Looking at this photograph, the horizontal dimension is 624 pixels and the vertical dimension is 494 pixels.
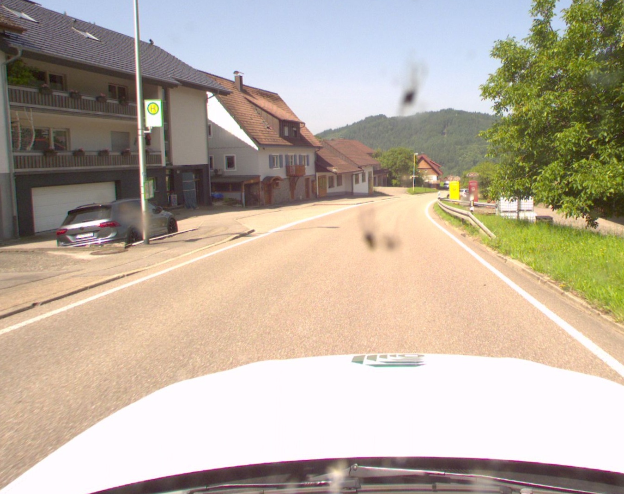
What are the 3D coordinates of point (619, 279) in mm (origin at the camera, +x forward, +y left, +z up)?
(5585, -4146, -453)

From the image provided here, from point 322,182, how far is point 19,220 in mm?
36868

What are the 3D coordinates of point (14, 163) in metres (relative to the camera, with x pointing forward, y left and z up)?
(20.52, 12.13, 3.59)

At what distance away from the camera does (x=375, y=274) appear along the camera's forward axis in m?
7.84

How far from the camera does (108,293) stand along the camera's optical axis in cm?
717

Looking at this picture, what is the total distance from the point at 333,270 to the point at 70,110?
64.6 feet

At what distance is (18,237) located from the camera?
20875mm

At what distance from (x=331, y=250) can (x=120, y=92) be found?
23.0 m

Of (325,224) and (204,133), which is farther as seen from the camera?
(204,133)

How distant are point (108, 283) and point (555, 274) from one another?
23.3 ft

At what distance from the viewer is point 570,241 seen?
8.77 meters

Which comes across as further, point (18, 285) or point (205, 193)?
point (205, 193)

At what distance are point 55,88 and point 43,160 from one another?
4.81 meters

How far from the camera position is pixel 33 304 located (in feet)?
21.7

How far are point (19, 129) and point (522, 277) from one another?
21.5 metres

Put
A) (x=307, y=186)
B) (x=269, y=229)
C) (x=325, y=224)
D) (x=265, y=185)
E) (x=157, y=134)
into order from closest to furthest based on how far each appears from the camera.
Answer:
(x=269, y=229), (x=325, y=224), (x=157, y=134), (x=265, y=185), (x=307, y=186)

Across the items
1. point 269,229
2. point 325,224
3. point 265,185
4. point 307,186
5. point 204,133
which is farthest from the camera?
point 307,186

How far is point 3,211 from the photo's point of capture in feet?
66.8

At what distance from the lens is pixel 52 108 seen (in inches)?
857

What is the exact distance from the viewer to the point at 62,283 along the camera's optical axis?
7735 millimetres

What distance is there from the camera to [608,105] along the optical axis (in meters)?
12.1

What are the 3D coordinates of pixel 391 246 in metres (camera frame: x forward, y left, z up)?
(11.43, -2.09, 0.02)
